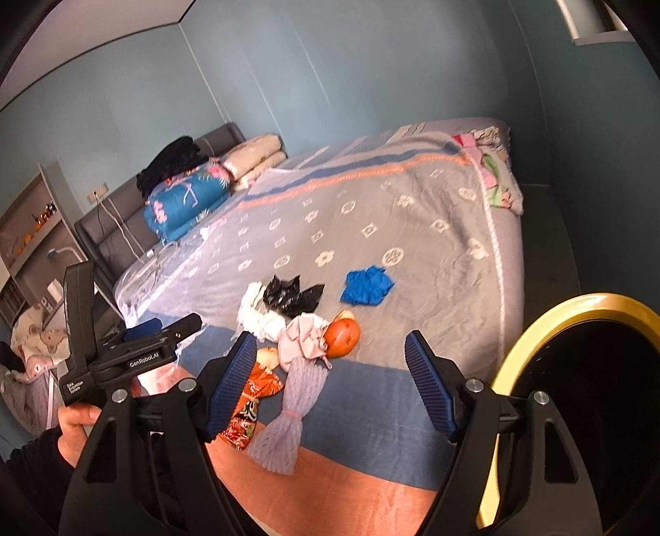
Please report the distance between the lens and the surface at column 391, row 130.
Roughly 1478 mm.
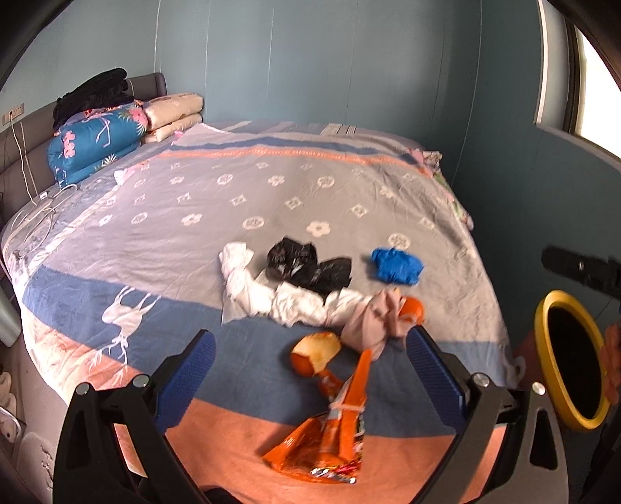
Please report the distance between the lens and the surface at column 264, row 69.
Roughly 1310 mm.
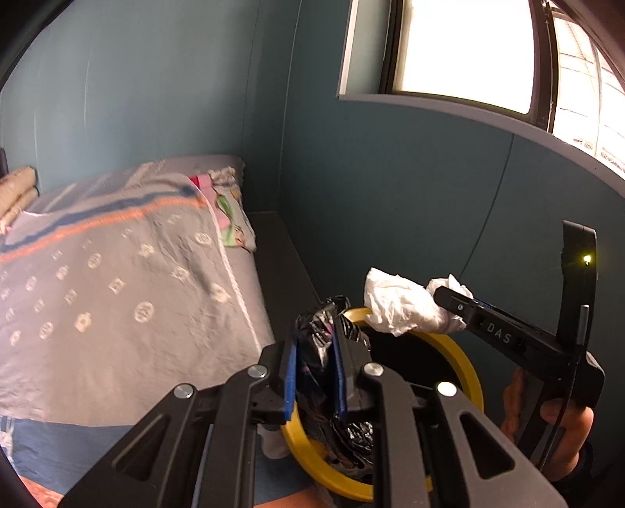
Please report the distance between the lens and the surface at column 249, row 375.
Roughly 74 mm.
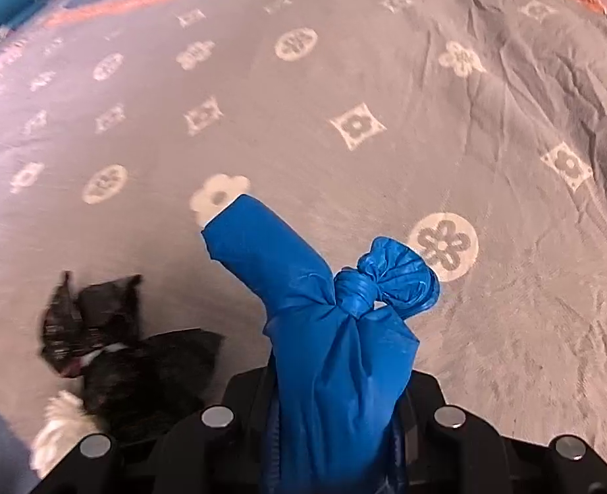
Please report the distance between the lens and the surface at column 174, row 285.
Roughly 256 mm.
